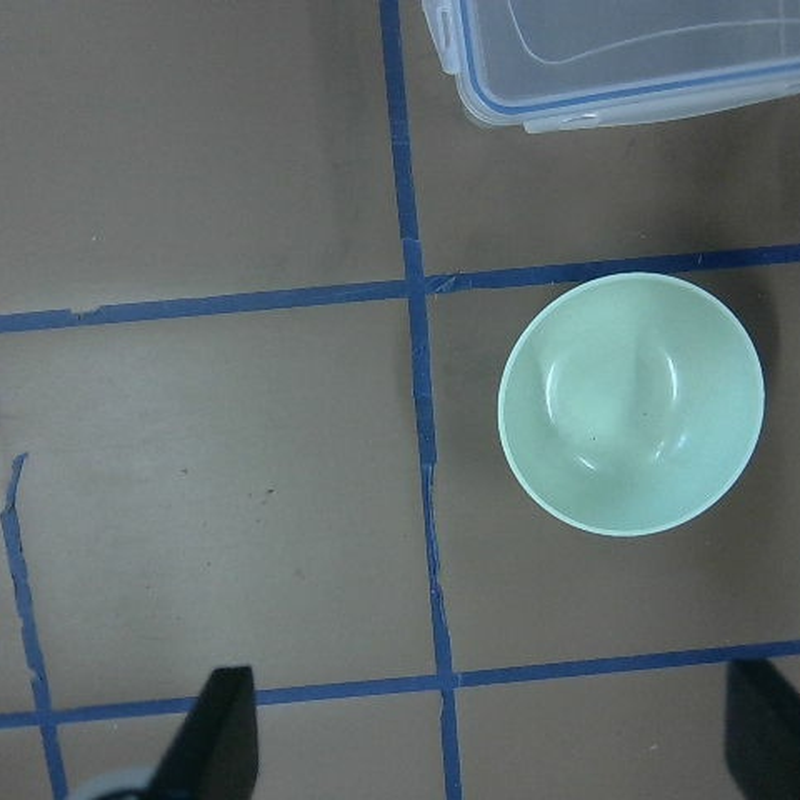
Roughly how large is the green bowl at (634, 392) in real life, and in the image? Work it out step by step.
Actual size ≈ 13.3 cm
Opposite edges: (499, 405), (764, 405)
Size in the image = 764 − 499 = 265 px
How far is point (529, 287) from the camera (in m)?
0.431
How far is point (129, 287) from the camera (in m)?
0.424
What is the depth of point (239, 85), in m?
0.407
